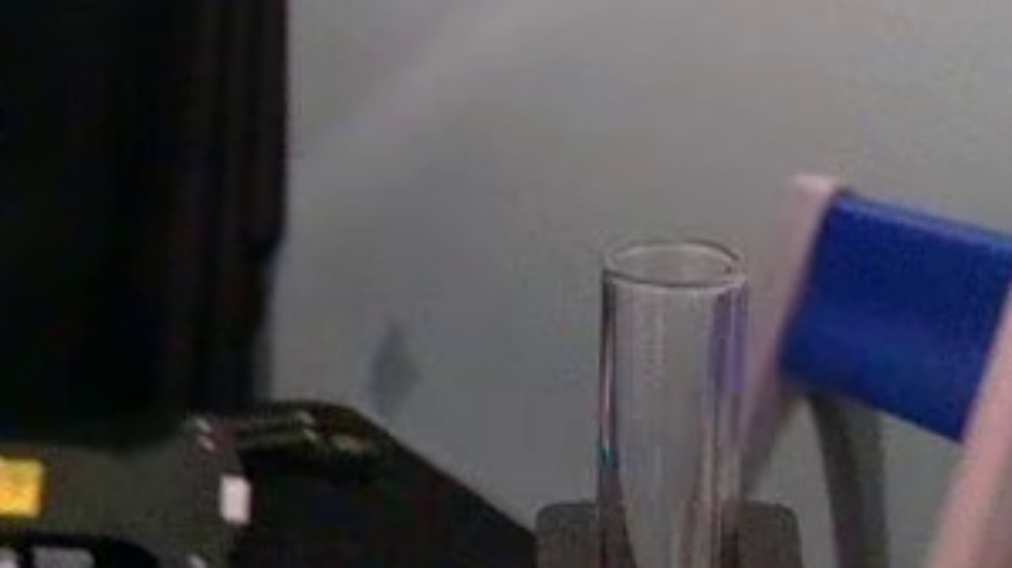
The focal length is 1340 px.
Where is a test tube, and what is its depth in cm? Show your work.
Position in the image: (675, 292)
Edge pixels: (600, 522), (728, 528)
Apparent size = sqrt((728 - 600)^2 + (528 - 522)^2) = 128 px
Actual size ≈ 1.4 cm
Depth = focal length * actual size / apparent size = 1340 * 1.4 / 128 = 14.7 cm
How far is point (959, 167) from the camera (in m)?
0.571
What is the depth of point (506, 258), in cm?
84.5
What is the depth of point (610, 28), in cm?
76.1
